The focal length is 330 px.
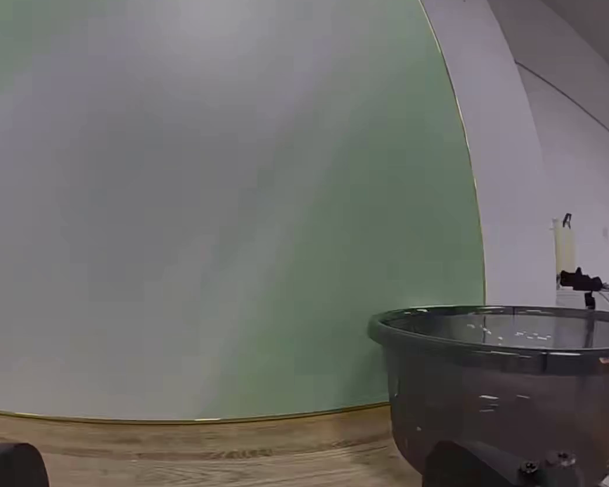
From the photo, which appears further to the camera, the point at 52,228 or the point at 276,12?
the point at 276,12

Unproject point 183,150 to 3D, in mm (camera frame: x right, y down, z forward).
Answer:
(-167, -135, 440)

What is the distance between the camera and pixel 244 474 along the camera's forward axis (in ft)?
0.90

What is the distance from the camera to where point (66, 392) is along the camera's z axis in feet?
1.10

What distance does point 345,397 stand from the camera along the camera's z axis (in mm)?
462

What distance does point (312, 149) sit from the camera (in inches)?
19.89

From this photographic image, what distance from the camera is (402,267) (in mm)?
524

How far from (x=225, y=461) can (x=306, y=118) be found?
19.32 inches

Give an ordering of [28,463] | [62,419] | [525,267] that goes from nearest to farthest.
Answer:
[28,463] → [62,419] → [525,267]

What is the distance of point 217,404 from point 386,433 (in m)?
0.23

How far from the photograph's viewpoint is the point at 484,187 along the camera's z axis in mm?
1268

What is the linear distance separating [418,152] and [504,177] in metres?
1.01

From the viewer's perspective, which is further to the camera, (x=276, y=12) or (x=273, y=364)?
(x=276, y=12)

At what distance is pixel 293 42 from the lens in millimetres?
533

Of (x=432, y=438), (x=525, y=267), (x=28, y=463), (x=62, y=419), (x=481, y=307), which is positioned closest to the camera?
(x=28, y=463)

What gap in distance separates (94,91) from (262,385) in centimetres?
51.0

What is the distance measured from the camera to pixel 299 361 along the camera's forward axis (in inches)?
17.65

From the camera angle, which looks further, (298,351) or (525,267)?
(525,267)

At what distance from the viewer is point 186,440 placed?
335 mm

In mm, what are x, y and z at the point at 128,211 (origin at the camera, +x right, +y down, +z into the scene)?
(-234, -49, 403)

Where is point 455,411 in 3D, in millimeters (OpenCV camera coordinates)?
(130, 131, 235)

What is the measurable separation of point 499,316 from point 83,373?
0.64 meters

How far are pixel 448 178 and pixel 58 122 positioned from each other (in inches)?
26.03
